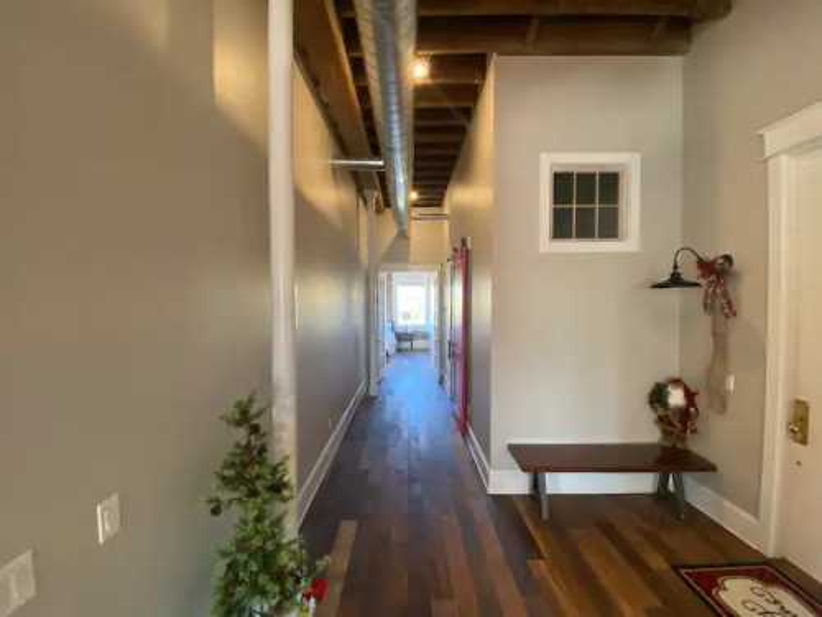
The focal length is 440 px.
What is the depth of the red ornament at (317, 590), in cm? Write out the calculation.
Edge pixels: (304, 591), (327, 591)
Real size ≈ 9.3 cm
Apparent size = 327 - 304 = 23 px
Distance = focal length × real size / apparent size = 440 × 9.3 / 23 = 177.9 cm
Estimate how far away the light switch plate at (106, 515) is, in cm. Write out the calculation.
Edge pixels: (117, 493), (100, 544)
Real size ≈ 15.3 cm
Apparent size = √((117 - 100)² + (544 - 493)²) = 54 px
Distance = focal length × real size / apparent size = 440 × 15.3 / 54 = 124.7 cm
